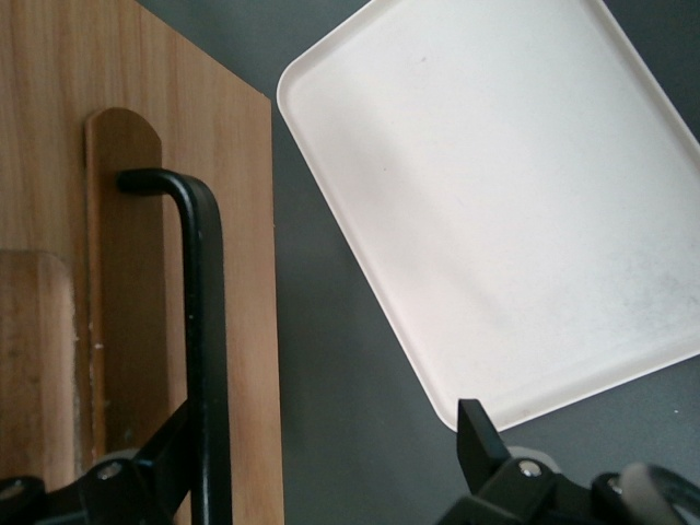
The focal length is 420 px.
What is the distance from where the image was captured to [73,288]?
130 millimetres

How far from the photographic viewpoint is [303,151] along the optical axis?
40.8cm

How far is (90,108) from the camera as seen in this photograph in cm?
14.2

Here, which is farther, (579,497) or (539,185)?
(539,185)

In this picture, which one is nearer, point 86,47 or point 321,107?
point 86,47

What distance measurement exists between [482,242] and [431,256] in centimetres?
4.5

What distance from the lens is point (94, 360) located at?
132mm

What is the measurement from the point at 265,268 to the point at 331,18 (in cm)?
28.9

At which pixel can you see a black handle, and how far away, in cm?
[203, 329], 12.7 cm

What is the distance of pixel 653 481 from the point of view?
0.291 feet

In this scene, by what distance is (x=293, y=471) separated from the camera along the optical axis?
426 millimetres

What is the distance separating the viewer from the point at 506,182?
351mm

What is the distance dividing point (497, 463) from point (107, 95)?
0.171m

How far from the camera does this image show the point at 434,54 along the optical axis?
36.7 cm

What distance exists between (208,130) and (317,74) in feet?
0.787

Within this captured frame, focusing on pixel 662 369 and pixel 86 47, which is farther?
pixel 662 369

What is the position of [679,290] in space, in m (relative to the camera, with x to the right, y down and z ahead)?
(0.244, 0.021, 0.313)

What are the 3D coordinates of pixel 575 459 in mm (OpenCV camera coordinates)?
(180, 161, 341)
